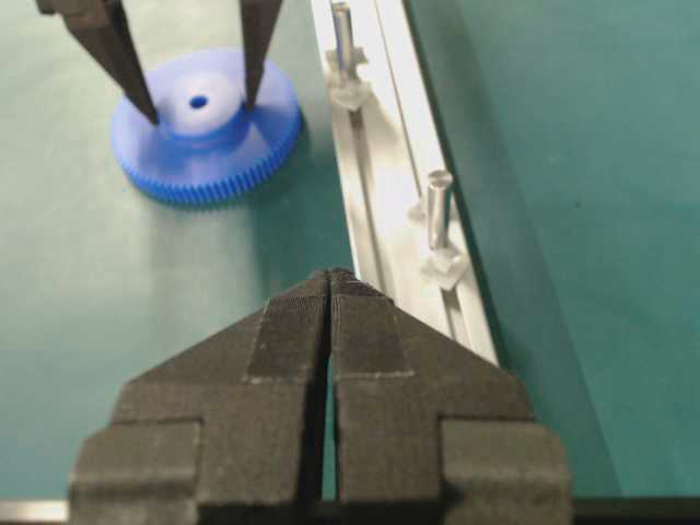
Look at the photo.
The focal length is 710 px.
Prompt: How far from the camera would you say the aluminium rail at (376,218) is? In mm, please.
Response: It's 378mm away.

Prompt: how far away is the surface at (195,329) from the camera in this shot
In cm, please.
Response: The surface at (195,329) sits about 38.2cm away.

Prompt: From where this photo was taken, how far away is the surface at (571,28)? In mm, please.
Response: I'd say 458mm.

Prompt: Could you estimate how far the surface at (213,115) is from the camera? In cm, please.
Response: Close to 42.4cm.

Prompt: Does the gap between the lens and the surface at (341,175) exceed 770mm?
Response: nope

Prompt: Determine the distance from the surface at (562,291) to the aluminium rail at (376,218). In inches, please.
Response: Straight line: 4.1in.

